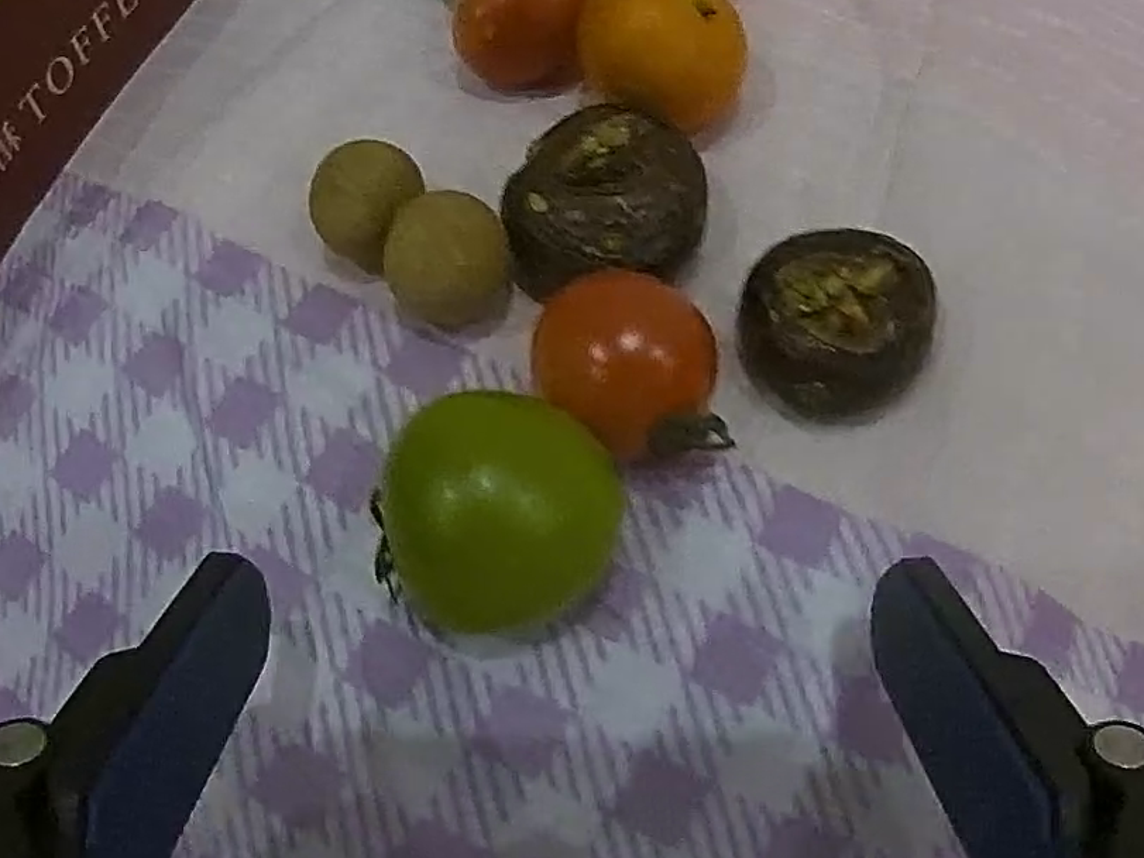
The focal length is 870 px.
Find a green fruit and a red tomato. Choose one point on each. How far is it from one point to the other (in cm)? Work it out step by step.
Green fruit: at (497, 501), depth ≈ 11.7 cm
Red tomato: at (622, 347), depth ≈ 13.7 cm
Offset in the image plane ≈ 2.8 cm
Depth offset = 13.7 - 11.7 = 2.0 cm
Total distance = √(offset in the image plane² + depth offset²) = √(2.8² + 2.0²) = 3.4 cm
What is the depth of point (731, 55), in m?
0.17
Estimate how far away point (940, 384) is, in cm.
15.6
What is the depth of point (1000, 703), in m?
0.07
